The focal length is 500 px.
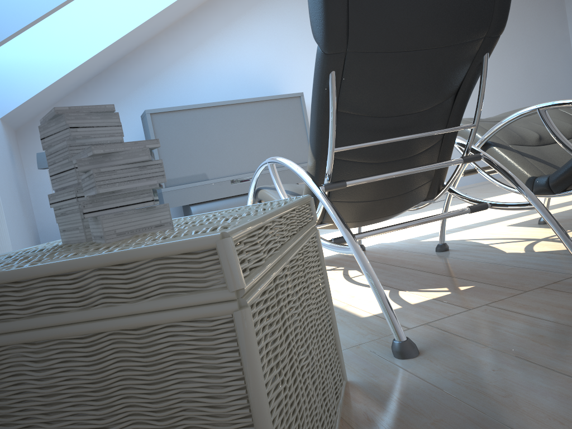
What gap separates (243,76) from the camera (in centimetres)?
553

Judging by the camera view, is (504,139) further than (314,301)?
Yes

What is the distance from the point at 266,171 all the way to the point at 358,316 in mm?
3407

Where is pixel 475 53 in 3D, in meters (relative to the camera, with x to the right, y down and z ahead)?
(0.69, -0.59, 1.82)

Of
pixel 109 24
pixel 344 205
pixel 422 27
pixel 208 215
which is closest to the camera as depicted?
pixel 208 215

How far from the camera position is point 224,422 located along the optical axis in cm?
62

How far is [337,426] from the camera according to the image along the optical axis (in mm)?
1082

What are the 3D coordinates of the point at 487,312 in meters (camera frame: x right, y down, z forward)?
(0.67, 0.33, 1.65)

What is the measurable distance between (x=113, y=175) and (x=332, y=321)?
69 cm

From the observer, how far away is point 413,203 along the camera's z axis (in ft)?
7.31

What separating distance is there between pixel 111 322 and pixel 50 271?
0.10 m

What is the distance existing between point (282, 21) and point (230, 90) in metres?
1.03

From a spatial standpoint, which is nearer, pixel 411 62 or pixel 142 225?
pixel 142 225

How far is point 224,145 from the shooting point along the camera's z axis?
498 cm

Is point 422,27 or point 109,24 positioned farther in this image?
point 109,24

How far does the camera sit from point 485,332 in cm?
148

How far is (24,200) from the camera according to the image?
447 centimetres

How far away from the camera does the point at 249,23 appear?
5.55m

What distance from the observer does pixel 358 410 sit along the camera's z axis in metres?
1.16

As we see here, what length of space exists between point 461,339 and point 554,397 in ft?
1.35

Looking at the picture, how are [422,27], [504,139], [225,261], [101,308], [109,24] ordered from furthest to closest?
[109,24], [504,139], [422,27], [101,308], [225,261]

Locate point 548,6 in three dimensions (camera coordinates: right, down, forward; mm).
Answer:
(3690, -2921, 6955)

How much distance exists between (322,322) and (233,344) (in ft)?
1.95
